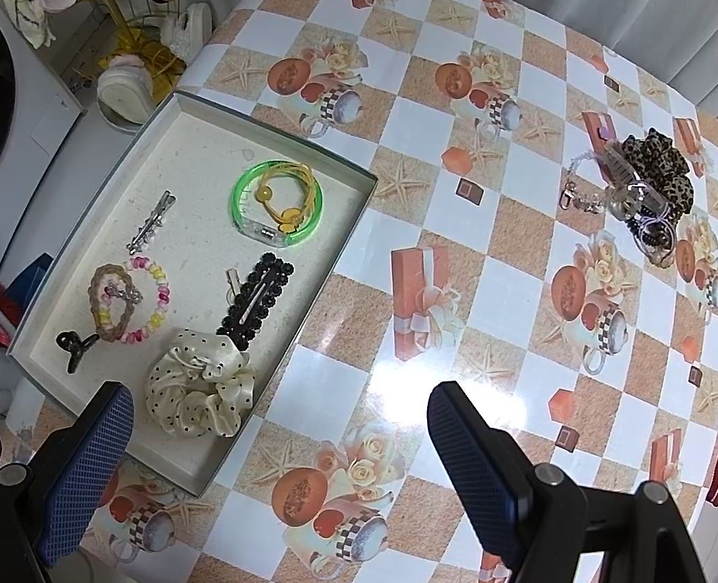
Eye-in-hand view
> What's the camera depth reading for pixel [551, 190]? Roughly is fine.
401 millimeters
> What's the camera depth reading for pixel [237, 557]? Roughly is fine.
299 millimeters
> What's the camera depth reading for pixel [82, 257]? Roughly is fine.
327 millimeters
